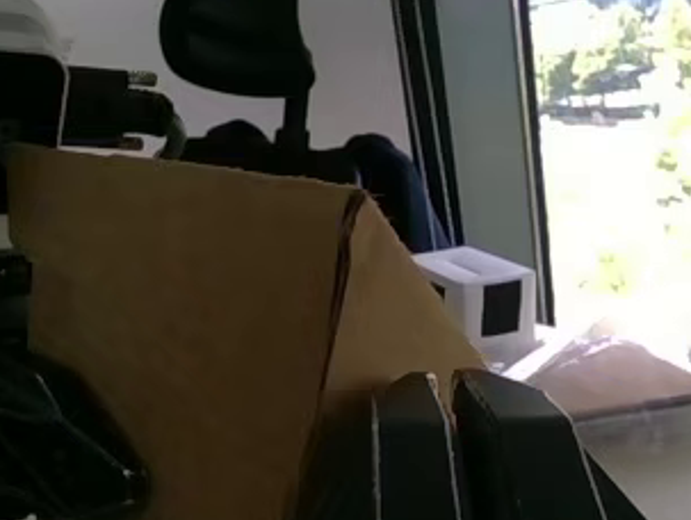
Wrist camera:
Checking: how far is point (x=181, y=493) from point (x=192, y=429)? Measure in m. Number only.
0.012
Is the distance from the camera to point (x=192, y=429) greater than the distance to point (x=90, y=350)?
no
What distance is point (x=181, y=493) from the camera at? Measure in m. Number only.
0.128
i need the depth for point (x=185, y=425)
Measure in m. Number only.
0.124
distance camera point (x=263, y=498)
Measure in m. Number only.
0.105
